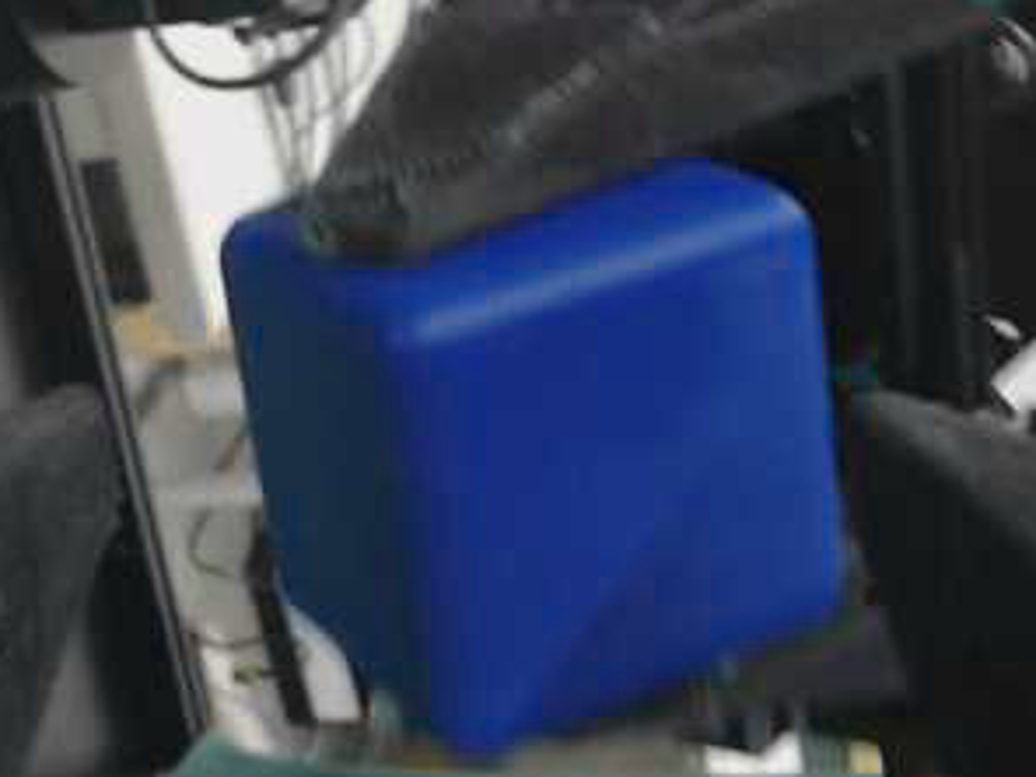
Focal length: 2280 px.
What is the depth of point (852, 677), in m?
0.221
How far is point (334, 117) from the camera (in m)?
1.132
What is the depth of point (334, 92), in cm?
112.0
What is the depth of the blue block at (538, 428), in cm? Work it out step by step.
Real size ≈ 4.0 cm
Edge pixels: (515, 226), (572, 723)
Size in pixels = sqrt((572 - 515)^2 + (723 - 226)^2) = 500 px
Distance = focal length * real size / size in pixels = 2280 * 4.0 / 500 = 18.2 cm
